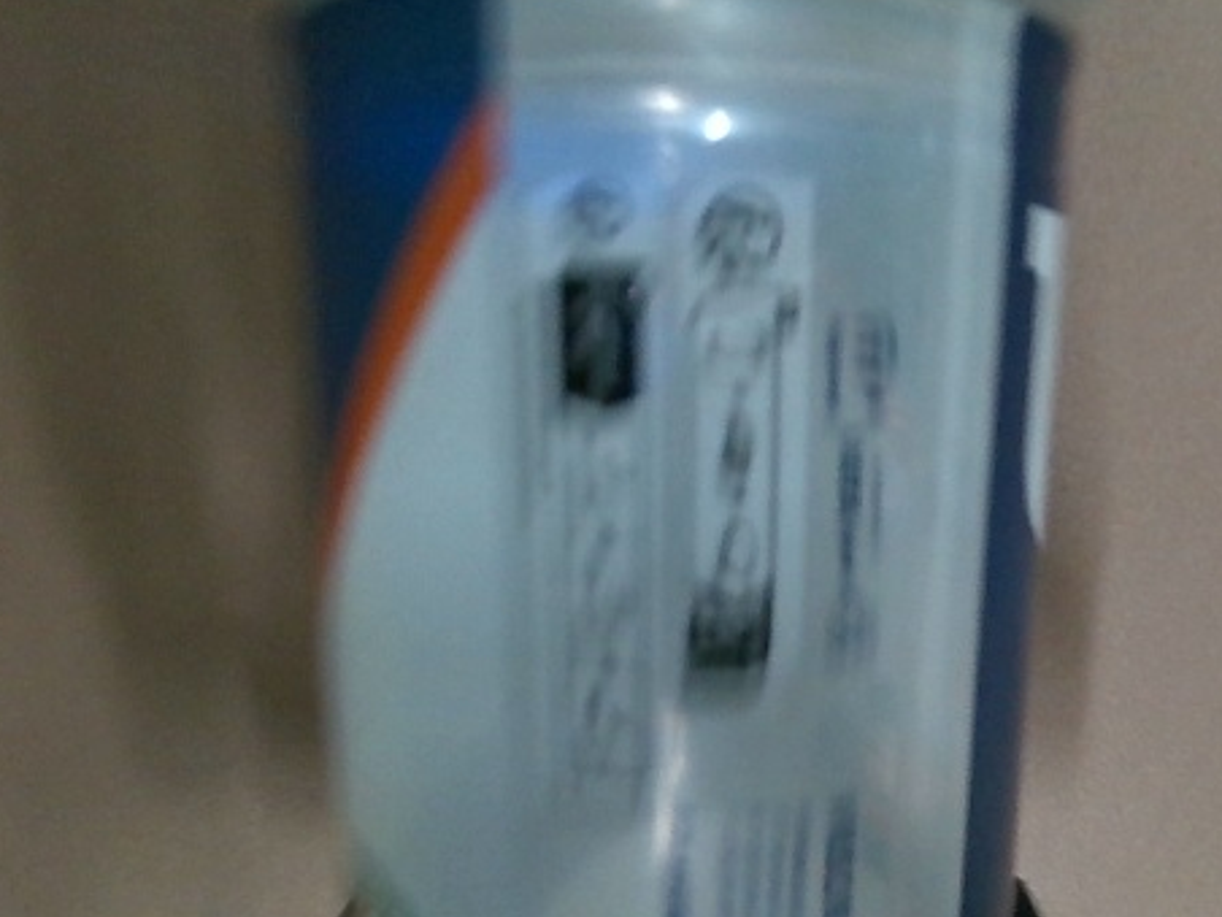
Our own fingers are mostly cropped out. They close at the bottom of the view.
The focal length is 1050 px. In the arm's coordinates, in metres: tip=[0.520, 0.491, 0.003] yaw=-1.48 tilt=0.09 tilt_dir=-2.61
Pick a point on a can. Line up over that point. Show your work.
Can: at (685, 174)
Where the gripper would land: (697, 899)
Offset right in the picture ≈ 0.002 m
Offset up in the picture ≈ 0.101 m
Picture right, in the arm's axes = (cos(yaw), sin(yaw)) = (cos(-1.48), sin(-1.48)) = (0.091, -0.996)
Picture up, in the arm's axes = (-sin(yaw), cos(yaw)) = (0.996, 0.091)
Move = offset right × picture right + offset up × picture up = 0.002 × (0.091, -0.996) + 0.101 × (0.996, 0.091) = (0.101, 0.007) m
Target = tip + move = (0.520, 0.491) + (0.101, 0.007) = (0.621, 0.498) m
Length of the move = √(0.101² + 0.007²) = 0.101 m
Lined up before moving (within 0.02 m)? 0.101 ≥ 0.02, so no
